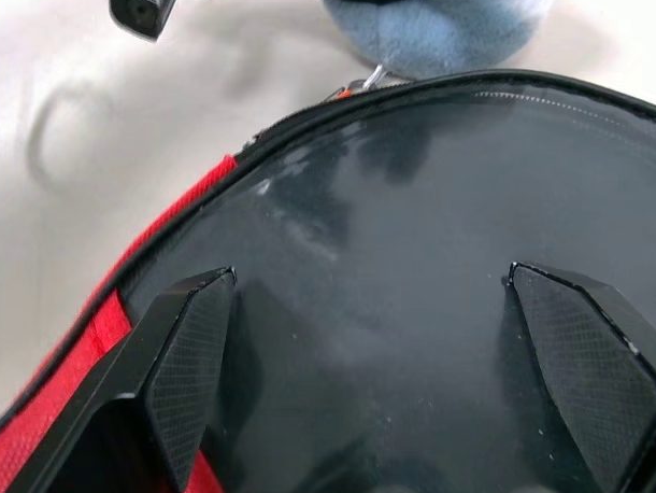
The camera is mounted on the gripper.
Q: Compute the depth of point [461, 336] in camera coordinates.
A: ~10.0 cm
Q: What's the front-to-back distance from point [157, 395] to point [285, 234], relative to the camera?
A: ~5.1 cm
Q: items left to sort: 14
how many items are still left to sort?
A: 14 items
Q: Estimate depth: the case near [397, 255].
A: ~10.9 cm
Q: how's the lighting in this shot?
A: it's bright enough to see things clearly, with soft shadows and some glare on the shiny black surface.
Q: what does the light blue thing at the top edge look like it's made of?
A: it looks like soft, fuzzy plush fabric.
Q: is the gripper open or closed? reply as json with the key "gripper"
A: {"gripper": "open"}
